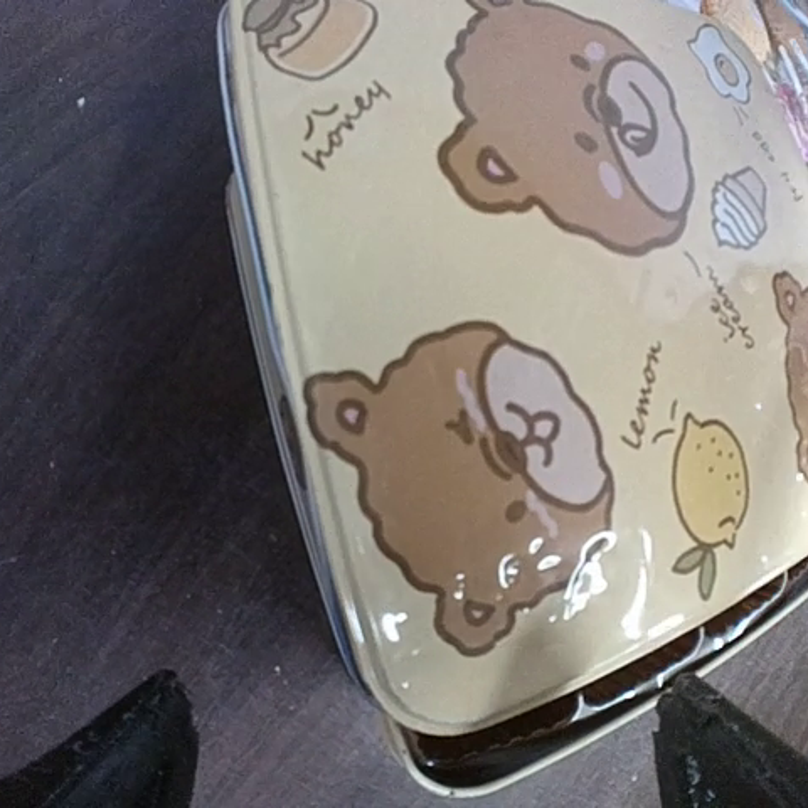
(1) How far ahead of your fingertips is the lid near (576, 366), counting only the way the gripper faces?
Options: 40mm | 69mm
Solution: 40mm
(2) Left/right offset of the lid near (576, 366) with respect to the end effector?
Options: 29mm left | 29mm right
Solution: 29mm right
